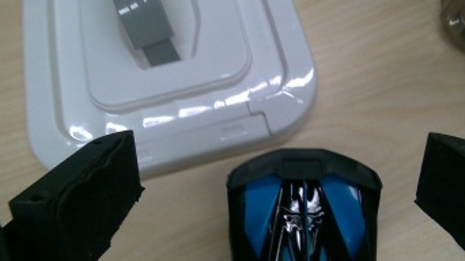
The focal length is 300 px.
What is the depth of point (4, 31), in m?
0.199
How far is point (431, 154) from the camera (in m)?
0.085
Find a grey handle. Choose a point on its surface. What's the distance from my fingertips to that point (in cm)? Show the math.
Where the fingertips would meet: pixel (276, 147), depth ≈ 11.4 cm
Grey handle: pixel (140, 15), depth ≈ 16.1 cm
Forward = object depth − fingertip depth = 16.1 − 11.4 = 4.7 cm
Right of the fingertips ≈ -7.0 cm
Down from the fingertips ≈ -6.9 cm
Total distance = √(forward² + right² + down²) = √(4.7² + (-7.0)² + (-6.9)²) = 10.9 cm
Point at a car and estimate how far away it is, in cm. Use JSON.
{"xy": [303, 227], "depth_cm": 12.1}
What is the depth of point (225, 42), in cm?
18.4
